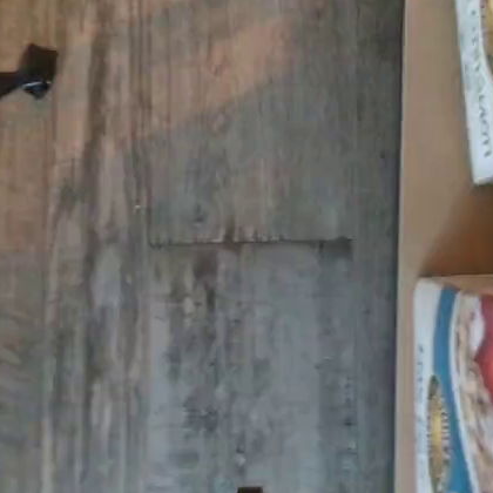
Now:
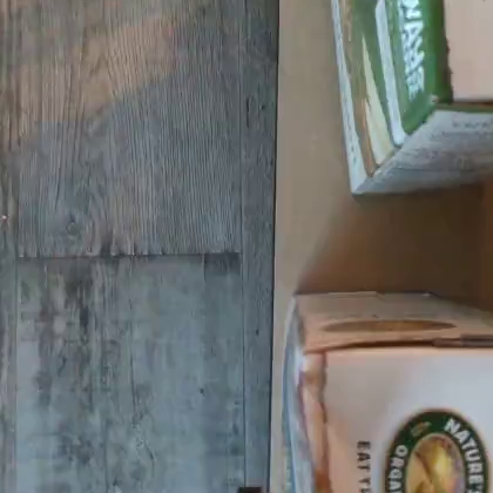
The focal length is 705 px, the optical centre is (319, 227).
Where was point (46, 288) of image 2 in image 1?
[176, 271]
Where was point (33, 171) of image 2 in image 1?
[163, 164]
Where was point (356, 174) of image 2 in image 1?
[488, 165]
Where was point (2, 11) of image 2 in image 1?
[133, 16]
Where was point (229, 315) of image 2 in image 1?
[342, 297]
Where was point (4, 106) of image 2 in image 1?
[136, 104]
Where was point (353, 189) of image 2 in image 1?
[477, 179]
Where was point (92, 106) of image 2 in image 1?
[216, 103]
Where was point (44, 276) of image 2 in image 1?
[173, 261]
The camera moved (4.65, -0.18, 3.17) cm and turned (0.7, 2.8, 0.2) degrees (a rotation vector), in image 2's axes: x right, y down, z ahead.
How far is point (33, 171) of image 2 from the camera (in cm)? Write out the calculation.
Match in image 1: (163, 164)
Lens distortion: small
Without the rotation = (163, 164) rotated by (-0.7, -2.8, -0.2) degrees = (126, 173)
Shift in x = 126 - 33 = 93 px
Pixels from centre = 126 - 319 = -193 px
Depth = (focal length · move right - pixels from centre · move ahead) / shift = (705 · 4.65 - (-193) · 3.17) / 93 = (3278.25 - (-611.81)) / 93 = 3890.06 / 93 = 41.8 cm
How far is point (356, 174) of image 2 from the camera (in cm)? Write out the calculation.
Match in image 1: (488, 165)
Lens distortion: small
Without the rotation = (488, 165) rotated by (-0.7, -2.8, -0.2) degrees = (452, 174)
Shift in x = 452 - 356 = 96 px
Pixels from centre = 452 - 319 = 133 px
Depth = (focal length · move right - pixels from centre · move ahead) / shift = (705 · 4.65 - 133 · 3.17) / 96 = (3278.25 - 421.61) / 96 = 2856.64 / 96 = 29.8 cm
